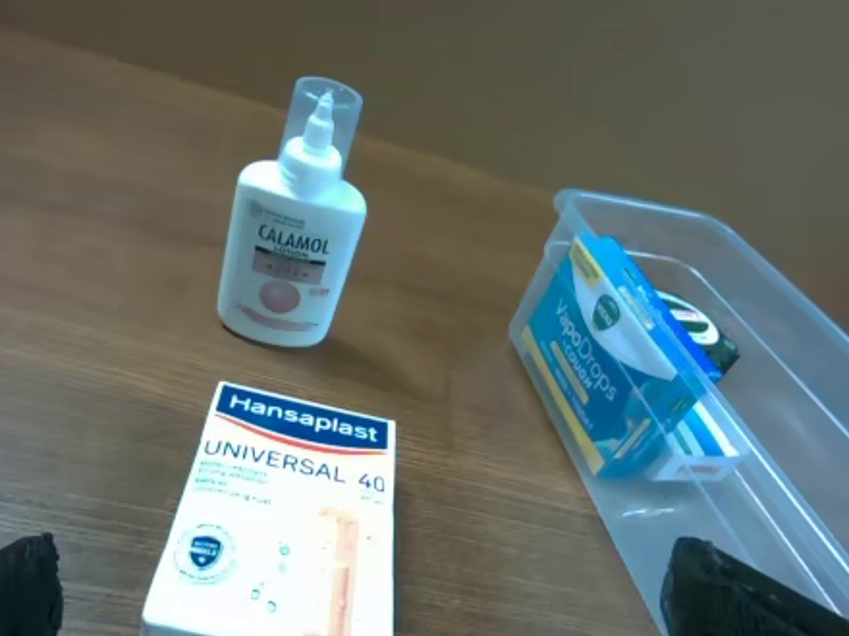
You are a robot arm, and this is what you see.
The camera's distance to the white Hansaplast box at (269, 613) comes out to 8.0in.
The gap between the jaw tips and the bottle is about 8.5in.
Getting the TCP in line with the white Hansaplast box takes 1.2in left and 3.7in down.
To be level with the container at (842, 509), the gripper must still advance 6.6in.
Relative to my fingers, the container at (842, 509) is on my right.
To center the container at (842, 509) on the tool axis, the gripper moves 9.2in right and 5.2in down.
